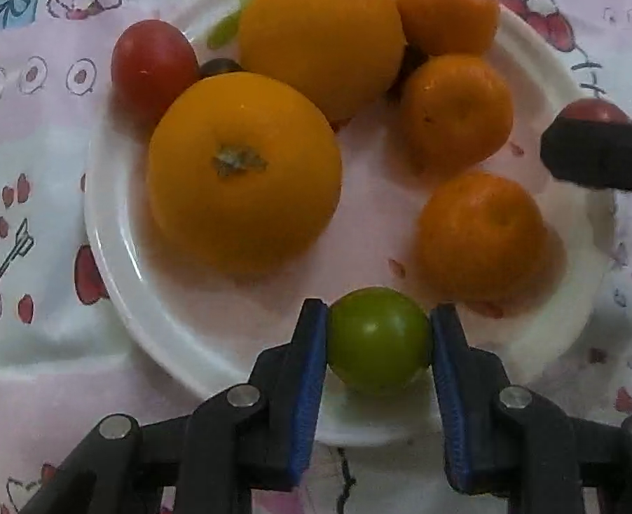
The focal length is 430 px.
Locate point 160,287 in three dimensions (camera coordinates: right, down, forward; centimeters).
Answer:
(-5.1, 1.1, 13.4)

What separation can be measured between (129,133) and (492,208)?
129mm

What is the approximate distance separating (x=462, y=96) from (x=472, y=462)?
0.390 ft

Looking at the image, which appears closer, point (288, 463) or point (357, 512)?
point (288, 463)

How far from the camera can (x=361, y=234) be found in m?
0.159

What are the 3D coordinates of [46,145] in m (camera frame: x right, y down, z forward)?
(-0.110, -0.040, 0.145)

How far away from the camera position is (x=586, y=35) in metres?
0.171

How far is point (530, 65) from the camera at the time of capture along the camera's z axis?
0.159 meters

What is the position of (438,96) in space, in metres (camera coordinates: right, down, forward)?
(0.042, -0.056, 0.139)

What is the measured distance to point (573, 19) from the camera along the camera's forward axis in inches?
6.85

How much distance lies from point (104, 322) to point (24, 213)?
0.177ft

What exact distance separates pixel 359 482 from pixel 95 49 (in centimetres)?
20.3

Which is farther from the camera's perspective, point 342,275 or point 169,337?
point 342,275

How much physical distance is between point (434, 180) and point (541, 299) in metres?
0.063

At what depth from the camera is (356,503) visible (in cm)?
13.9

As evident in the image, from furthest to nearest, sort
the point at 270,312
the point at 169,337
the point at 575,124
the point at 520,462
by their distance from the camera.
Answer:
the point at 270,312, the point at 169,337, the point at 575,124, the point at 520,462

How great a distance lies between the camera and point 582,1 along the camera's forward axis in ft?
0.578

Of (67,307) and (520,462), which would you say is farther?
(67,307)

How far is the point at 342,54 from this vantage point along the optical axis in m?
0.132

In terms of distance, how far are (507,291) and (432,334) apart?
41 mm

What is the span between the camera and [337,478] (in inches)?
5.55

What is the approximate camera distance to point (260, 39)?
0.134 metres

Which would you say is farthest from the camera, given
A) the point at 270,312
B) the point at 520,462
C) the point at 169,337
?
the point at 270,312
